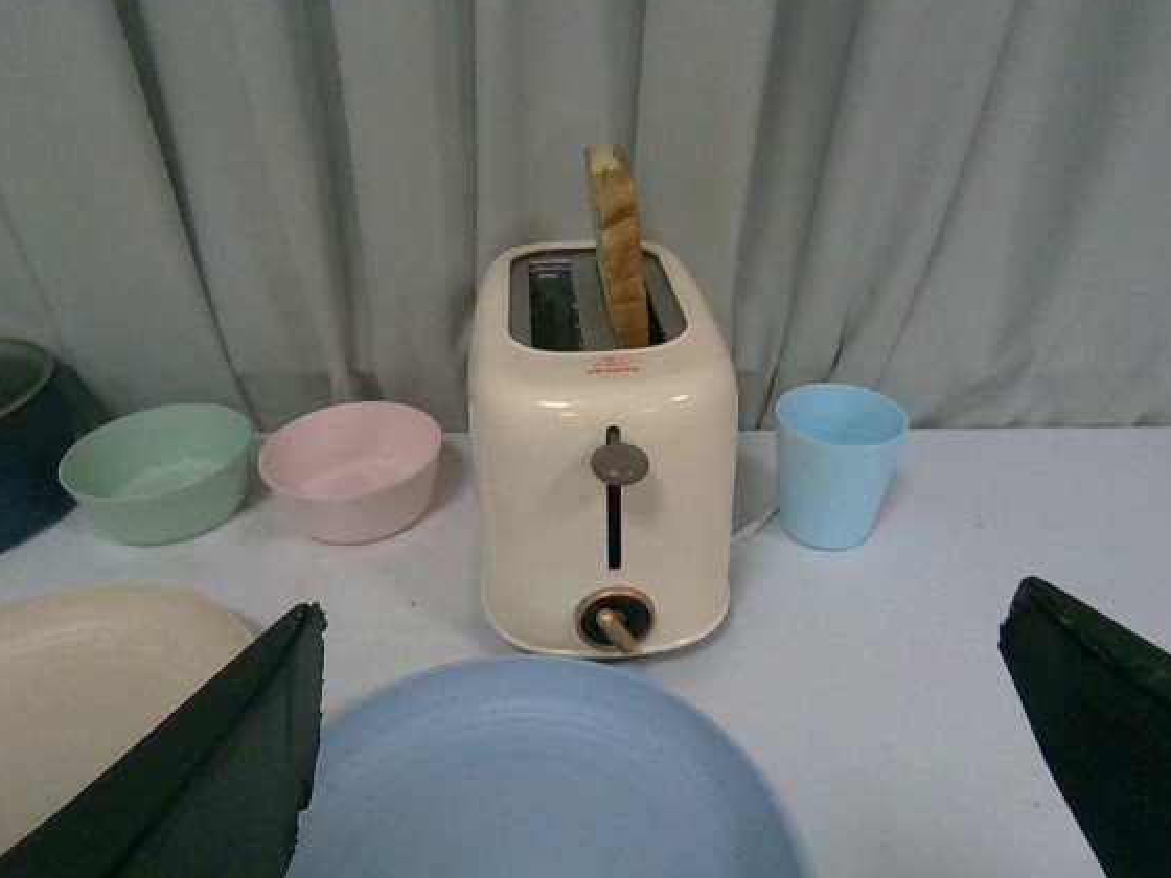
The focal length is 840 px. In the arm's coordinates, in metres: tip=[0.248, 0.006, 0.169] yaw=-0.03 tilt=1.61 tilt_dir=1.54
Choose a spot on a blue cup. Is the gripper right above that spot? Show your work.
Blue cup: at (843, 479)
Where the gripper would land: below the image
Offset right in the image: about 0.147 m
Offset up in the image: about 0.334 m
Image right, in the arm's axes = (cos(yaw), sin(yaw)) = (cos(-0.03), sin(-0.03)) = (1.000, -0.030)
Image up, in the arm's axes = (-sin(yaw), cos(yaw)) = (0.030, 1.000)
Move = offset right * image right + offset up * image up = 0.147 * (1.000, -0.030) + 0.334 * (0.030, 1.000) = (0.157, 0.330) m
Goal = tip + move = (0.248, 0.006) + (0.157, 0.330) = (0.405, 0.336) m
Distance to move = sqrt(0.157^2 + 0.330^2) = 0.365 m
Lined up (within 0.02 m)? 0.365 >= 0.02, so no
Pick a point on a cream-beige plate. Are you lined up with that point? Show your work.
Cream-beige plate: at (30, 695)
Where the gripper would land: below the image
Offset right in the image: about -0.289 m
Offset up in the image: about 0.228 m
Image right, in the arm's axes = (cos(yaw), sin(yaw)) = (cos(-0.03), sin(-0.03)) = (1.000, -0.030)
Image up, in the arm's axes = (-sin(yaw), cos(yaw)) = (0.030, 1.000)
Move = offset right * image right + offset up * image up = -0.289 * (1.000, -0.030) + 0.228 * (0.030, 1.000) = (-0.282, 0.237) m
Goal = tip + move = (0.248, 0.006) + (-0.282, 0.237) = (-0.034, 0.243) m
Distance to move = sqrt((-0.282)^2 + 0.237^2) = 0.368 m
Lined up (within 0.02 m)? 0.368 >= 0.02, so no
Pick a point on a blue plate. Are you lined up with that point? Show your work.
Blue plate: at (513, 782)
Where the gripper would land: below the image
Offset right in the image: about -0.038 m
Offset up in the image: about 0.174 m
Image right, in the arm's axes = (cos(yaw), sin(yaw)) = (cos(-0.03), sin(-0.03)) = (1.000, -0.030)
Image up, in the arm's axes = (-sin(yaw), cos(yaw)) = (0.030, 1.000)
Move = offset right * image right + offset up * image up = -0.038 * (1.000, -0.030) + 0.174 * (0.030, 1.000) = (-0.033, 0.175) m
Goal = tip + move = (0.248, 0.006) + (-0.033, 0.175) = (0.215, 0.181) m
Distance to move = sqrt((-0.033)^2 + 0.175^2) = 0.178 m
Lined up (within 0.02 m)? 0.178 >= 0.02, so no
